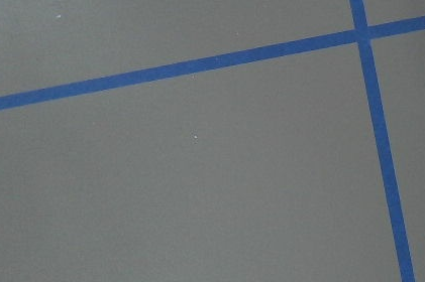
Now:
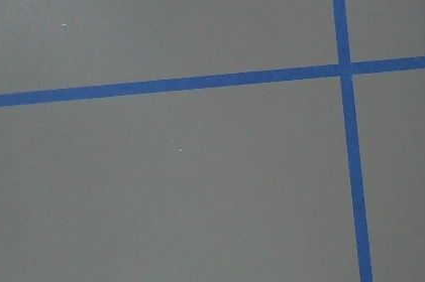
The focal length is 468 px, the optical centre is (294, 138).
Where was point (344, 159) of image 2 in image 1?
[370, 130]
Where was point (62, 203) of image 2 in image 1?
[79, 204]
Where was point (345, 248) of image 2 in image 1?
[379, 223]
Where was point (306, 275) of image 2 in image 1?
[340, 255]
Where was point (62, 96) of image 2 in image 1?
[66, 92]
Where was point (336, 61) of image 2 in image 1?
[352, 27]
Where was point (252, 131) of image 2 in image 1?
[270, 110]
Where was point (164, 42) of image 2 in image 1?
[166, 24]
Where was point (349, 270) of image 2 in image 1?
[385, 246]
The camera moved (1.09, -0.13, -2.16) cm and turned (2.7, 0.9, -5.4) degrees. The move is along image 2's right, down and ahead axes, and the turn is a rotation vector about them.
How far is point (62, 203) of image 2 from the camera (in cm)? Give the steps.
In image 1: (79, 204)
Lens distortion: small
Corrected for the turn = (79, 204) rotated by (-2.7, -0.9, 5.4) degrees = (62, 206)
Parallax in y = 206 - 203 = 3 px, too small to triangulate
Depth by eye: about 38.0 cm
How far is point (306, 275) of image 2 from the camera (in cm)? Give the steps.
In image 1: (340, 255)
Lens distortion: small
Corrected for the turn = (340, 255) rotated by (-2.7, -0.9, 5.4) degrees = (321, 282)
Parallax in x = 321 - 306 = 15 px
Pixels from centre = 321 - 294 = 27 px
Depth = (focal length * move right - pixels from centre * move ahead) / parallax = (468 * 1.09 - 27 * (-2.16)) / 15 = (510.12 - (-58.32)) / 15 = 568.44 / 15 = 37.9 cm
